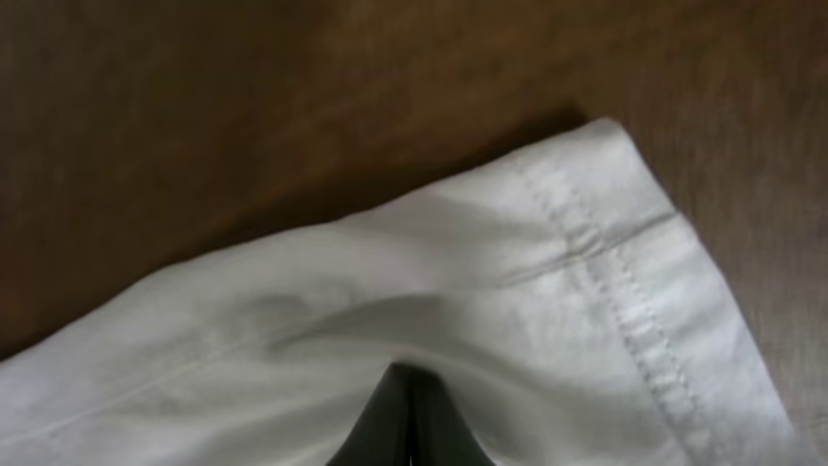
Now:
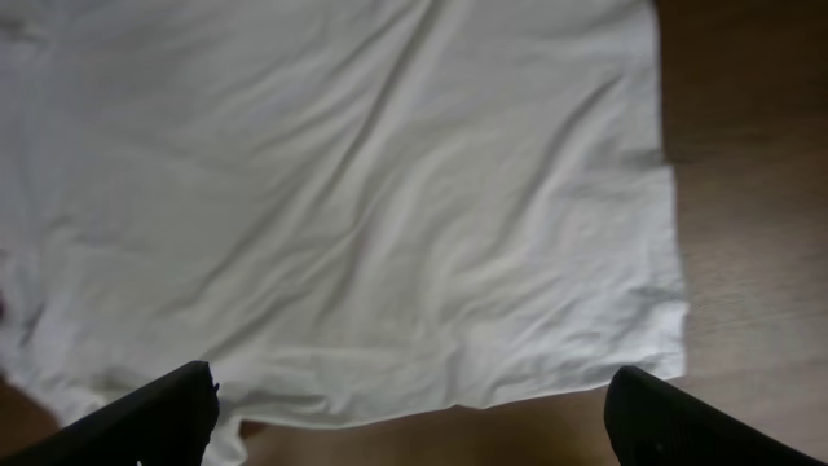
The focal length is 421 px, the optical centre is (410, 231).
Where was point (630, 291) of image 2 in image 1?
out of view
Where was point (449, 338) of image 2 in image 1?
out of view
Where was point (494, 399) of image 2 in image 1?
out of view
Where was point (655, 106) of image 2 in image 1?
out of view
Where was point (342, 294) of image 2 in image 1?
out of view
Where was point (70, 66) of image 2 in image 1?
out of view
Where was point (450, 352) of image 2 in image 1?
out of view
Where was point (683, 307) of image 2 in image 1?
out of view
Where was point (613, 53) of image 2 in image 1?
out of view
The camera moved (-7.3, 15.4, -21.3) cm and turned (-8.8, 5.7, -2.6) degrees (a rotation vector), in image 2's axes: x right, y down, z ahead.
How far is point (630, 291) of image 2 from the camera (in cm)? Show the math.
Same point in image 1: out of view, so can't triangulate
Depth by eye ≈ 34.8 cm
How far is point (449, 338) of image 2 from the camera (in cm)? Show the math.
Same point in image 1: out of view, so can't triangulate
Depth by eye ≈ 37.8 cm
